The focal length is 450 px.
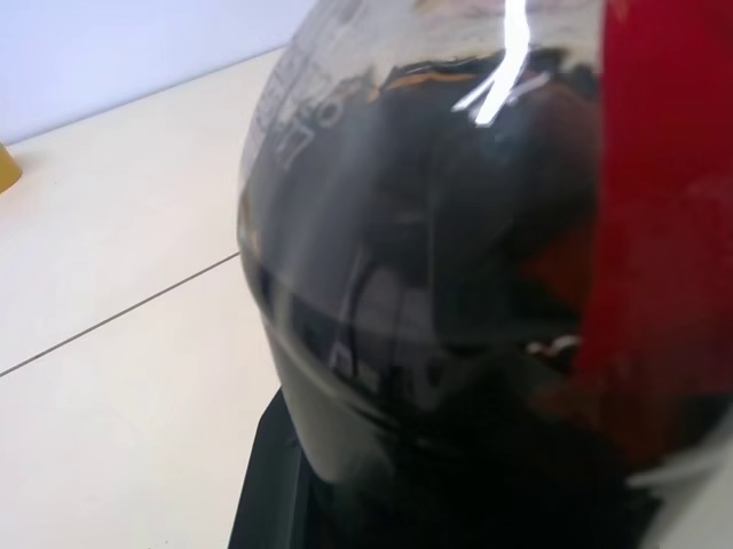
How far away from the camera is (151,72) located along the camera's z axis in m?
0.515

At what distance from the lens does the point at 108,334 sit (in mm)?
223

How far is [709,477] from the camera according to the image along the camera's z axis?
0.319 ft

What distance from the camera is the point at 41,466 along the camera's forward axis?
0.568 feet

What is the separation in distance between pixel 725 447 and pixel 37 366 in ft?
0.867

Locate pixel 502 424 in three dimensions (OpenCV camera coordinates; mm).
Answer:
(27, 30, 90)

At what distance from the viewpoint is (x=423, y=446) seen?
83mm

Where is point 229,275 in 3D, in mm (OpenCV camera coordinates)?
(-73, -1, 242)

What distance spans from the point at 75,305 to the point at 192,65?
15.60 inches

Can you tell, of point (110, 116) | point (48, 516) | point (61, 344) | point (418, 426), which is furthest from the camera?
point (110, 116)

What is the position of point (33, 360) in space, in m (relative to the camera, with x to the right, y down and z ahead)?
(-0.162, 0.041, 0.218)

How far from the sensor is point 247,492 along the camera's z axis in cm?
6.7

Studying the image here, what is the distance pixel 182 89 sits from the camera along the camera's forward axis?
510 mm

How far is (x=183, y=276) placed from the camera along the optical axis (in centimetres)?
25.0

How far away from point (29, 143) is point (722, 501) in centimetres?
60.5

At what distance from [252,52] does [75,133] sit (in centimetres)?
23.0

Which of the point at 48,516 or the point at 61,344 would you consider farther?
the point at 61,344

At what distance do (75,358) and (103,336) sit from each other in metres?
0.016

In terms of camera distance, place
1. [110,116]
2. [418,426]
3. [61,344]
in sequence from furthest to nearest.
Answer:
[110,116], [61,344], [418,426]

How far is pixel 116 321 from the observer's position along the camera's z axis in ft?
0.754
